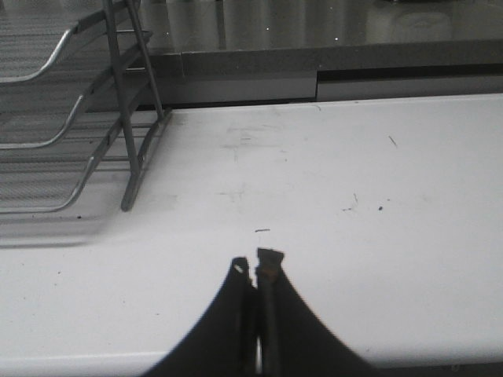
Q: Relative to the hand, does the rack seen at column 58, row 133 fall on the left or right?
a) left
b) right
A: a) left
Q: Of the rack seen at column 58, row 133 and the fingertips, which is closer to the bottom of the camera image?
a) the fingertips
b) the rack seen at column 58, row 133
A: a) the fingertips
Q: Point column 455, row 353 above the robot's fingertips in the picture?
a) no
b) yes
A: a) no
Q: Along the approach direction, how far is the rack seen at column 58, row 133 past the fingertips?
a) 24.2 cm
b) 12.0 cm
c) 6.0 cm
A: a) 24.2 cm
